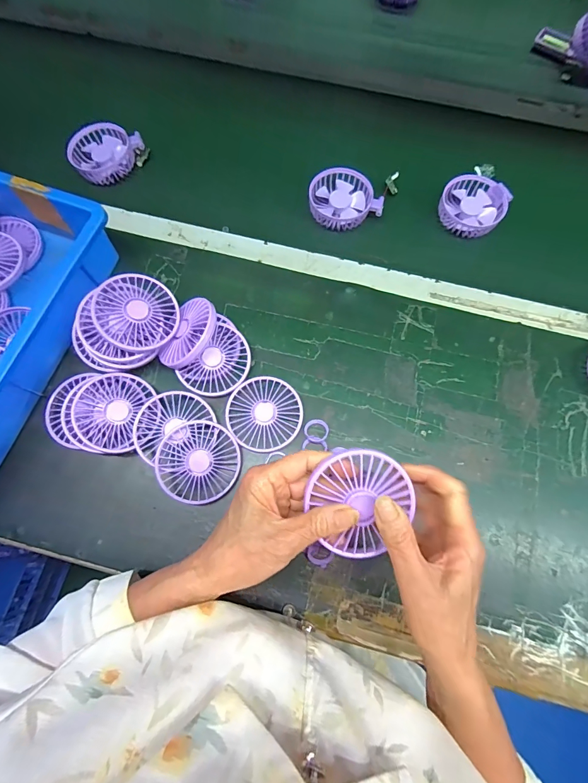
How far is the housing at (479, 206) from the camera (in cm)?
52.0
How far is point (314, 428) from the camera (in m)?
0.409
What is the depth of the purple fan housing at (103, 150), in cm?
53.9
